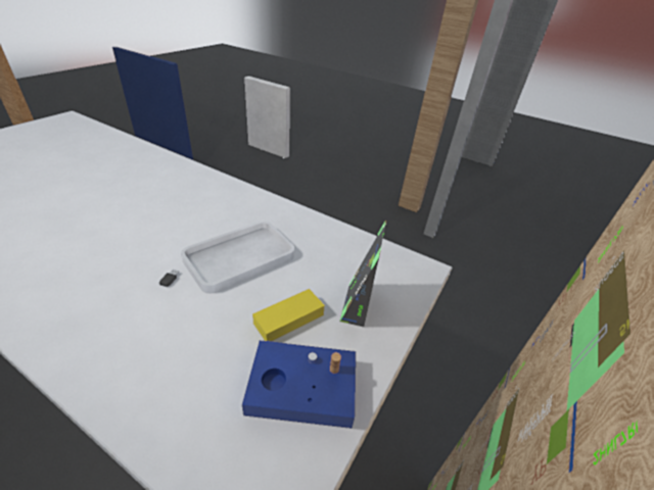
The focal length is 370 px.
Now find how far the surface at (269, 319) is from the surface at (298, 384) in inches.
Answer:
4.5
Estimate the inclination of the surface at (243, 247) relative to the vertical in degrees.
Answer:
90
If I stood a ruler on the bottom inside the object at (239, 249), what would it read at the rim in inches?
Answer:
0.5
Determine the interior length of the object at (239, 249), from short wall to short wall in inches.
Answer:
6.5
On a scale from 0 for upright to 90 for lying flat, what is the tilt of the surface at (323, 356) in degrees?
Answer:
90
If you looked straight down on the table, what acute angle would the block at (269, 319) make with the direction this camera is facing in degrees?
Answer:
51
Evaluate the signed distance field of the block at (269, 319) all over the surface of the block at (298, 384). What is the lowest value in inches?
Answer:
0.6
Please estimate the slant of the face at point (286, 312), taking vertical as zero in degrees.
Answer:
90
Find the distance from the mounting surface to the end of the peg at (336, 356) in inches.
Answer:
1.1
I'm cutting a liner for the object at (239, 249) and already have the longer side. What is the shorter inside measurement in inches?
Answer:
4.0
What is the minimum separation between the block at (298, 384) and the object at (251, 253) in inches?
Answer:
5.4
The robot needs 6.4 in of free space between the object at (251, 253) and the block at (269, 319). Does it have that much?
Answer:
no
